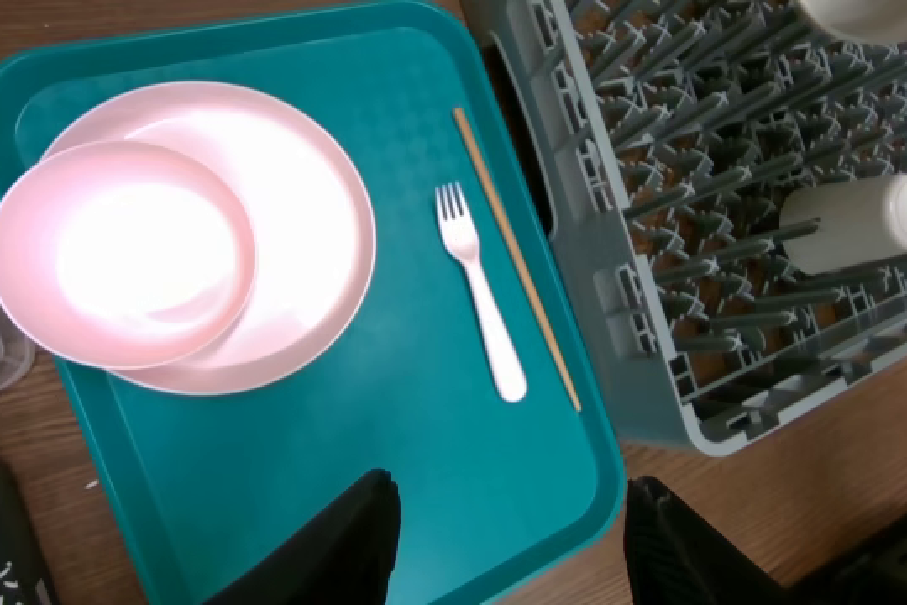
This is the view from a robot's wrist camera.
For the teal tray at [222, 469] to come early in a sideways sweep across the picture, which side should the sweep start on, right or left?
left
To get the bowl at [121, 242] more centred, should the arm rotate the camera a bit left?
yes
